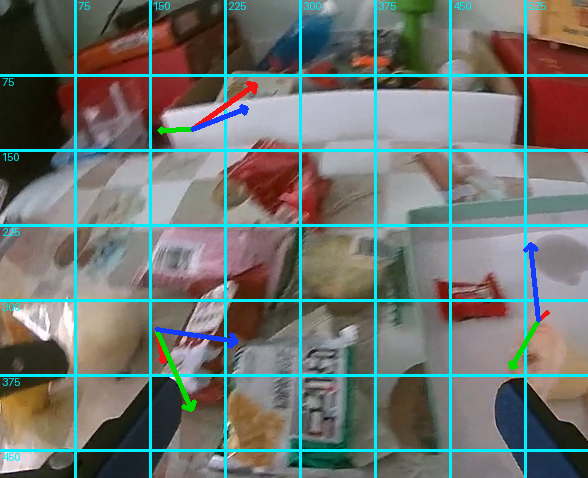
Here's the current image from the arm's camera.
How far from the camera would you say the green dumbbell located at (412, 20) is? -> 51.4 centimeters.
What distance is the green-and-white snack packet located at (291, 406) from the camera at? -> 14.6 centimeters.
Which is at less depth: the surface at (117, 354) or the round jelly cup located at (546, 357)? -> The round jelly cup located at (546, 357).
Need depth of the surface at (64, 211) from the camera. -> 37.4 centimeters.
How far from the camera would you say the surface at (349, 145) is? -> 35.8 centimeters.
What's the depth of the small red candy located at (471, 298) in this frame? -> 19.5 centimeters.
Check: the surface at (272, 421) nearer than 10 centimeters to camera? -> Nope.
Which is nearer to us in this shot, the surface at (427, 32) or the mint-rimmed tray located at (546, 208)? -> The mint-rimmed tray located at (546, 208).
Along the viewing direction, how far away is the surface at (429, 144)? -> 34.1 centimeters.
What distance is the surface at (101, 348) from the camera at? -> 20.1 centimeters.
